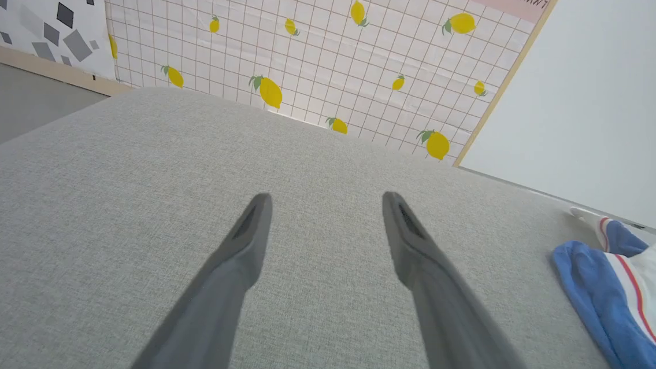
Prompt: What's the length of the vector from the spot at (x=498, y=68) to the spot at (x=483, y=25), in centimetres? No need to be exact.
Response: 13 centimetres

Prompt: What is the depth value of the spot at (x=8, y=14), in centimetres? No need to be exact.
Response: 87 centimetres

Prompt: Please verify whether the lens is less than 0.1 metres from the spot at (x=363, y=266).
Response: no

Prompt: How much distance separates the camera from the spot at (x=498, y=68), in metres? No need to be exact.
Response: 0.81 metres

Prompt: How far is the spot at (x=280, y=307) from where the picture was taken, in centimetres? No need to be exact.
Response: 19 centimetres

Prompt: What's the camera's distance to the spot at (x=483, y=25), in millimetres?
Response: 755 millimetres

